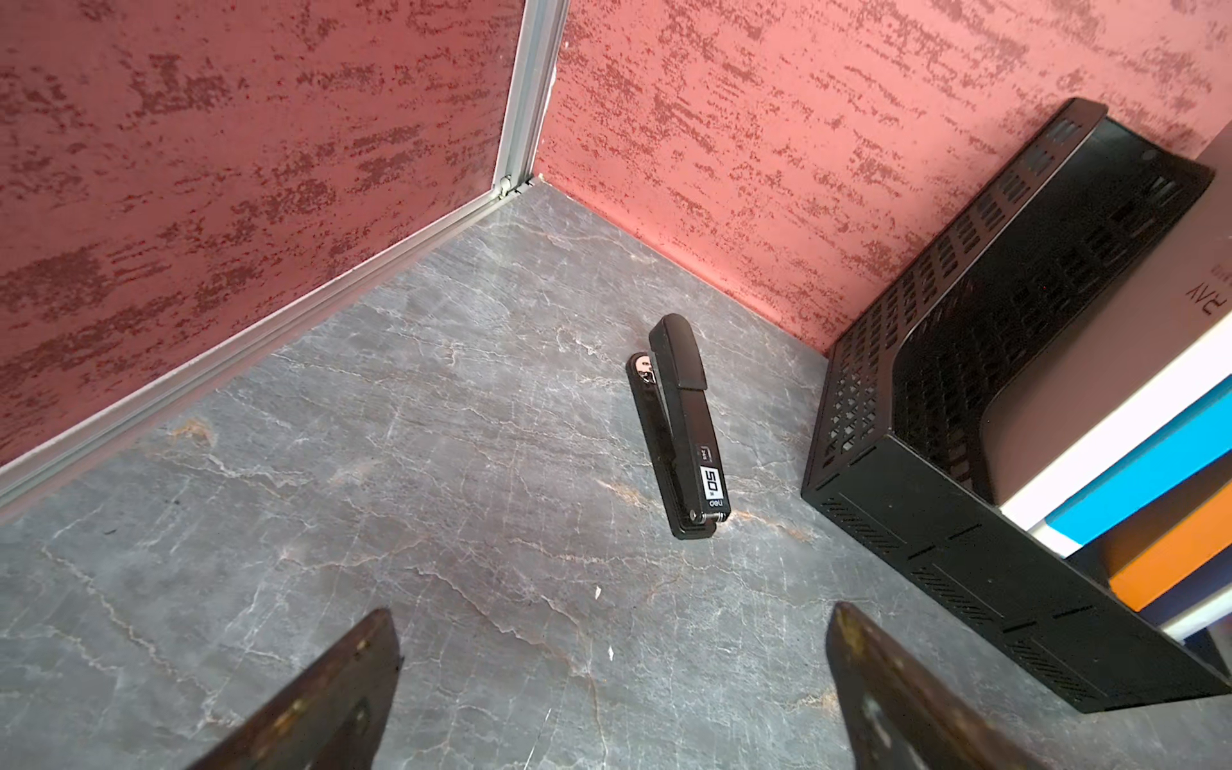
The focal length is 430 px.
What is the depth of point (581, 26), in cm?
44.5
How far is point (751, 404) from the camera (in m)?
0.401
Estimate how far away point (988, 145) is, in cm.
38.6
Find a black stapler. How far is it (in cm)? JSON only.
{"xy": [665, 373], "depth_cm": 31.6}
